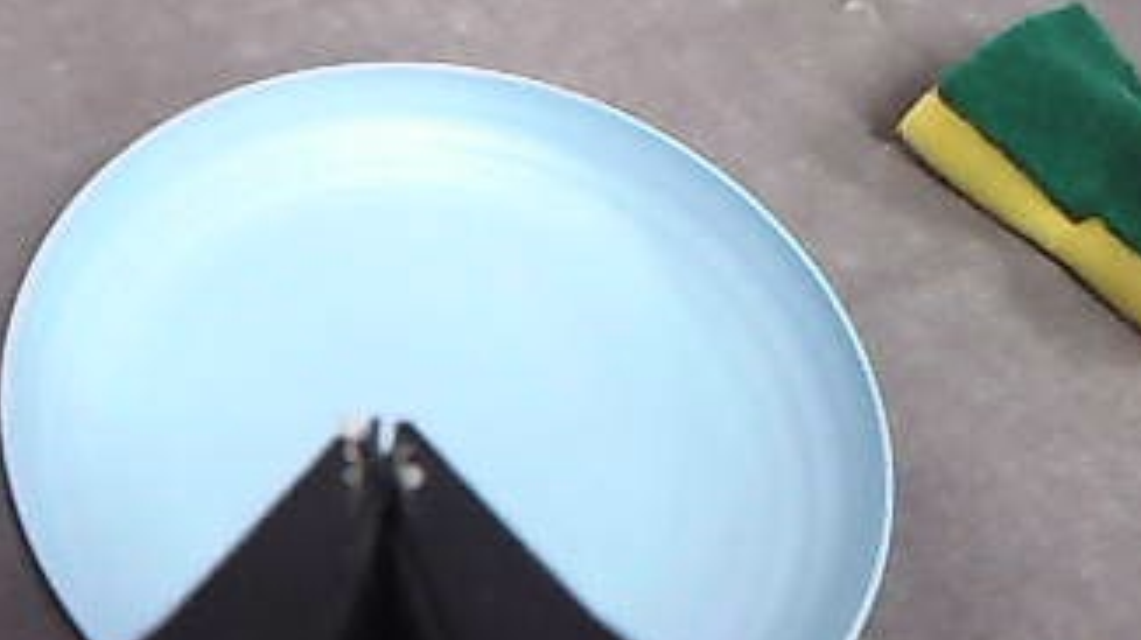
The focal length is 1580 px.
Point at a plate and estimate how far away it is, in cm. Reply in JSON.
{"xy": [474, 257], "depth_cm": 41.6}
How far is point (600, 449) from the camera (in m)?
0.379
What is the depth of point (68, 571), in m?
0.335
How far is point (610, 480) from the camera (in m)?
0.374
